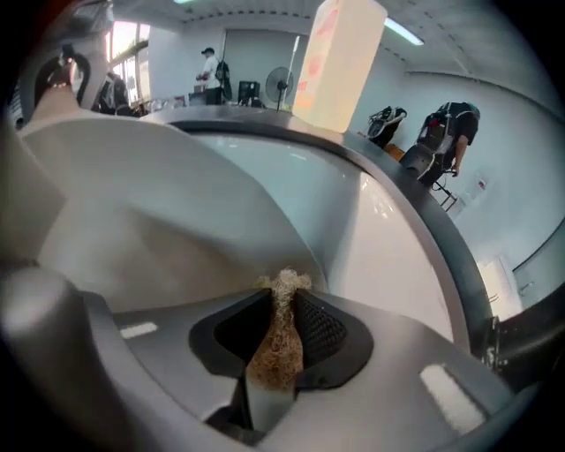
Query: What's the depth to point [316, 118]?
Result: 5.9 inches
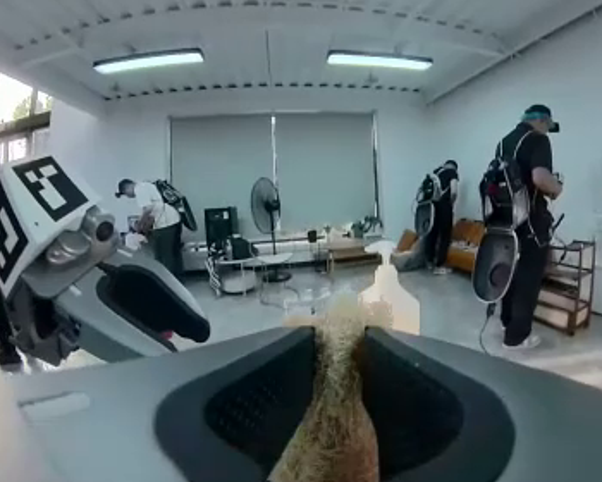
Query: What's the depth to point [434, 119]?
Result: 143.7 inches
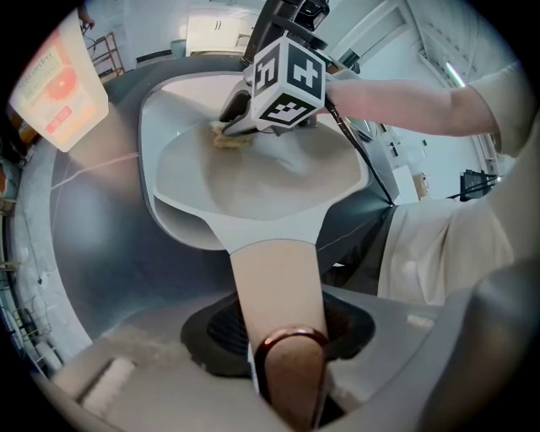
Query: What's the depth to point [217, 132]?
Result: 8.3 inches
